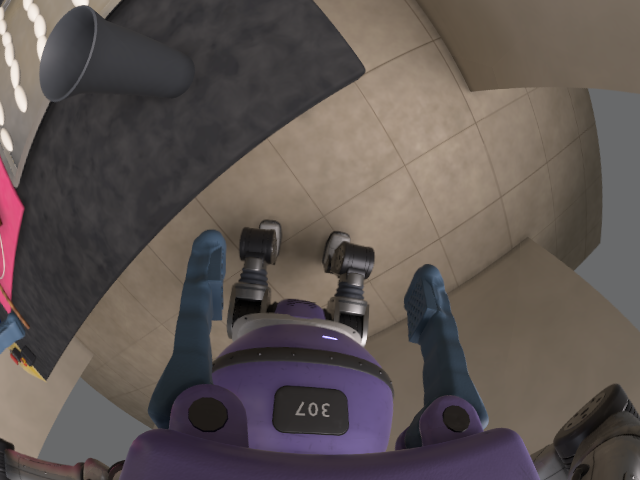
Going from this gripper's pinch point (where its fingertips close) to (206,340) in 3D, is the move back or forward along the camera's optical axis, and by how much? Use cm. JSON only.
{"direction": "back", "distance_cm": 6.7}

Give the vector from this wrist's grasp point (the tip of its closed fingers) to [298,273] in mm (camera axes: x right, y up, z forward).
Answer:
(-113, -158, 1184)

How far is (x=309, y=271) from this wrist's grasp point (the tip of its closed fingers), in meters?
1.191

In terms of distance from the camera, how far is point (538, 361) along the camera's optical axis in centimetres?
74.8

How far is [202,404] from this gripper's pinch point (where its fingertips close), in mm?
96

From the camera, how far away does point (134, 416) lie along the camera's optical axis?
2329 millimetres

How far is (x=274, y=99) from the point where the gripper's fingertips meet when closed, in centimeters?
29.4

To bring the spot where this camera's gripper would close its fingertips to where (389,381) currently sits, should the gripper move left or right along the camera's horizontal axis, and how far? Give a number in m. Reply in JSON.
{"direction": "right", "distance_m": 0.141}

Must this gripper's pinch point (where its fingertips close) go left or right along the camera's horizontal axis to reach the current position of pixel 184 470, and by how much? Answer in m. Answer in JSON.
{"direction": "left", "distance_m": 0.022}

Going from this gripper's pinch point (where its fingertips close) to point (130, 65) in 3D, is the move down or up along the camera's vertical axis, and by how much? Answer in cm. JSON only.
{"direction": "up", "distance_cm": 18.7}

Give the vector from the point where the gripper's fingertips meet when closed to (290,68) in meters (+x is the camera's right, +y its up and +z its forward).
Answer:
(-0.043, 0.259, 0.168)

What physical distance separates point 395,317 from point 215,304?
155.2cm

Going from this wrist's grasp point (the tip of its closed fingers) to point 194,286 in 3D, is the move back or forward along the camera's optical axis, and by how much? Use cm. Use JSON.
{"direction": "back", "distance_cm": 4.9}

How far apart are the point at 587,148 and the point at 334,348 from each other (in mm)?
2147

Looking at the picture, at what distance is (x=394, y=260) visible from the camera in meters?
1.308

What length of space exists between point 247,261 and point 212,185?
50.8 centimetres

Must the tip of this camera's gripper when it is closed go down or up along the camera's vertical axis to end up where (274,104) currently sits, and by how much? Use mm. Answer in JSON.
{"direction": "up", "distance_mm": 210}

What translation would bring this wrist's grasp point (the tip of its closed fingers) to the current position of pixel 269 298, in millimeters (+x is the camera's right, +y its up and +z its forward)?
(-167, -177, 680)

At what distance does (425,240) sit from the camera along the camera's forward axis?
4.148 ft

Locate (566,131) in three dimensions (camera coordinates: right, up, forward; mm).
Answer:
(1577, 694, 975)
